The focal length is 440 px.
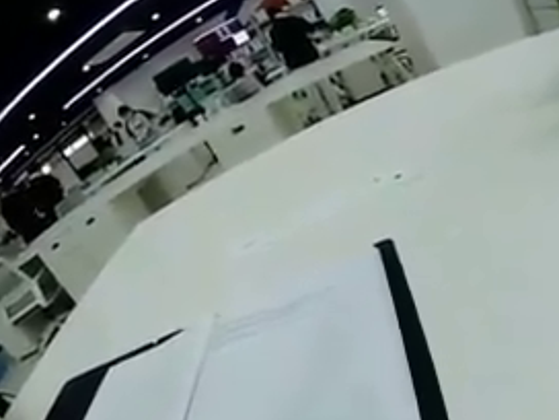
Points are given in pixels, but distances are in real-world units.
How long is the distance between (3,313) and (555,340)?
145.31 inches

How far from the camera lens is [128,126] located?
19.182 ft

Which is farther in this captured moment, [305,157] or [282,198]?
[305,157]

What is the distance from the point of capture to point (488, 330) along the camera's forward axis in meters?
0.26

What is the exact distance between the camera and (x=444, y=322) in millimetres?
289

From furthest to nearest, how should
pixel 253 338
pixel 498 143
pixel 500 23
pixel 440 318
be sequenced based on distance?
pixel 500 23 > pixel 498 143 > pixel 253 338 > pixel 440 318

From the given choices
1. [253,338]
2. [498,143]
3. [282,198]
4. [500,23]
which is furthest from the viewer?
[500,23]

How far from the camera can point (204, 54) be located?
5.00 metres

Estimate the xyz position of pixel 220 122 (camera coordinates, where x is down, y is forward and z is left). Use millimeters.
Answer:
(-516, 2488, 330)

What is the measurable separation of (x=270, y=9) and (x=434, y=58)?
4344mm

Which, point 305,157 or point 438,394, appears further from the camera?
point 305,157

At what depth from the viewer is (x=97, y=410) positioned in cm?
42.2

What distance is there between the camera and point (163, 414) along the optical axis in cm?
34.5

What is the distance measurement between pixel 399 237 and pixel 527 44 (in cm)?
82.6

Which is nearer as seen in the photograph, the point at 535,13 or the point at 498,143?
the point at 498,143

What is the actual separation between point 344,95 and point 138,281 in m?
4.33

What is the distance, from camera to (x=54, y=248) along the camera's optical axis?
2.74 metres

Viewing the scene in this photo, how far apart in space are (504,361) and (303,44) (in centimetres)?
451.3

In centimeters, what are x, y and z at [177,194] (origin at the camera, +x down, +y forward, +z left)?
(-14.9, 370.1, 87.1)

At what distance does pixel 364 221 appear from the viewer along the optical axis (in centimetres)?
49.6

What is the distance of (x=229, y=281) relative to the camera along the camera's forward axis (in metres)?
0.54

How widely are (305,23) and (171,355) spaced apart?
175.34 inches

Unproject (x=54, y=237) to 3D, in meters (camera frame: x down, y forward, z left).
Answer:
(0.142, 2.898, 1.646)
